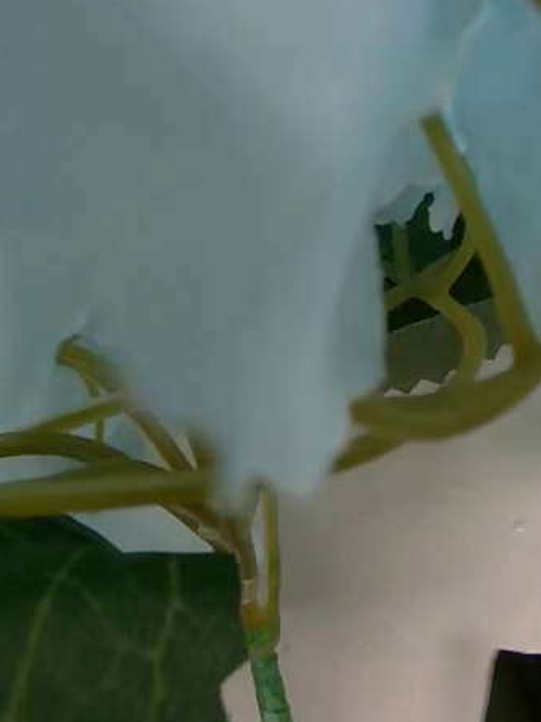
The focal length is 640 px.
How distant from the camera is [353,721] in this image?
0.428ft

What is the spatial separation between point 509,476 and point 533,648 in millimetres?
41

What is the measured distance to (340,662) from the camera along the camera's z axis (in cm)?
12.8

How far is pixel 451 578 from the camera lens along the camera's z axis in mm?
131

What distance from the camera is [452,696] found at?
135mm

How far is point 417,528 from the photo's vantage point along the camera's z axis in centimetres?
12.8

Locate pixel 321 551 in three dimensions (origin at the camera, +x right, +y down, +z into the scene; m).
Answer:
(0.010, 0.037, 0.125)

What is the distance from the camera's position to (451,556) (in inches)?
5.15

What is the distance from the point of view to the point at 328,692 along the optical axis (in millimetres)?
129

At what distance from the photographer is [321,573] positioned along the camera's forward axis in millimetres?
125

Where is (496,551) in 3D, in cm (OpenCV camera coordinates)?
(4.8, 4.1, 13.3)

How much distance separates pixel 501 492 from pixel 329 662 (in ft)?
0.163

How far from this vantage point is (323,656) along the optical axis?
0.127 meters

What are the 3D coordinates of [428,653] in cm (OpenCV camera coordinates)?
(3.3, 6.2, 13.2)

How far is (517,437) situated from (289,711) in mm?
73
